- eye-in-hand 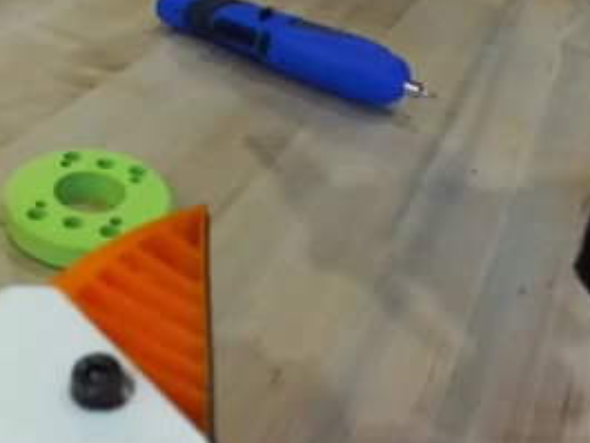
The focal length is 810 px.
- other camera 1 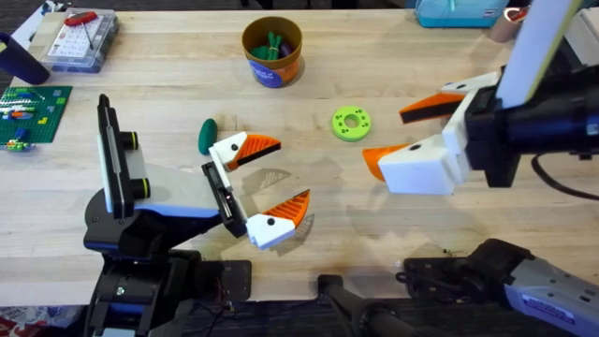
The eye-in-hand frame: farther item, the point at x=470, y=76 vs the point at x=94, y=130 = point at x=470, y=76
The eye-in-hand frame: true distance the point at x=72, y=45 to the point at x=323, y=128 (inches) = 8.0
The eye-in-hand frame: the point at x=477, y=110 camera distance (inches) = 25.8
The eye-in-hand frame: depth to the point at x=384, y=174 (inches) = 21.6
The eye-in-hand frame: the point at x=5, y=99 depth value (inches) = 20.7
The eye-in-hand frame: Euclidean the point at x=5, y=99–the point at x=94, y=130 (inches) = 2.7
